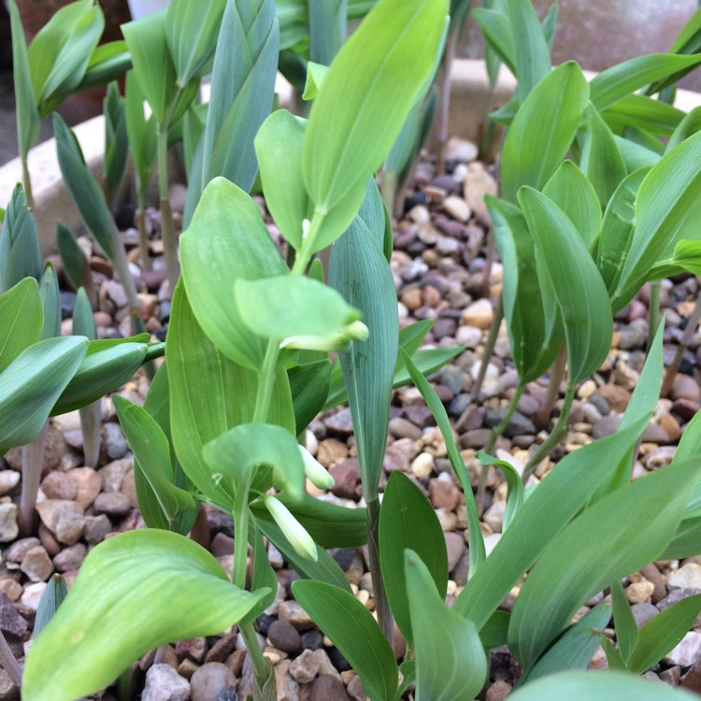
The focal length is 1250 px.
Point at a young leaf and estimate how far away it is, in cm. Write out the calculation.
Pixel: (571, 284)
Edge pixels: (532, 189), (597, 366)
Span in pixels = sqrt((597 - 532)**2 + (366 - 189)**2) = 189 px
Actual span ~ 5.5 cm
Distance = focal length * actual span / span in pixels = 1250 * 5.5 / 189 = 36.4 cm
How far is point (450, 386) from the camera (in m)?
0.531
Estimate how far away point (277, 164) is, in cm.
29.4
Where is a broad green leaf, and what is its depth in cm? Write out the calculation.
Pixel: (382, 326)
Edge pixels: (368, 183), (374, 497)
Span in pixels = sqrt((374 - 368)**2 + (497 - 183)**2) = 314 px
Actual span ~ 8.6 cm
Distance = focal length * actual span / span in pixels = 1250 * 8.6 / 314 = 34.2 cm
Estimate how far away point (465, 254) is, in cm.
63.3
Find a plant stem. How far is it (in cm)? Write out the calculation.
Pixel: (165, 208)
Edge pixels: (160, 124), (171, 293)
Span in pixels = sqrt((171 - 160)**2 + (293 - 124)**2) = 169 px
Actual span ~ 6.6 cm
Distance = focal length * actual span / span in pixels = 1250 * 6.6 / 169 = 48.8 cm
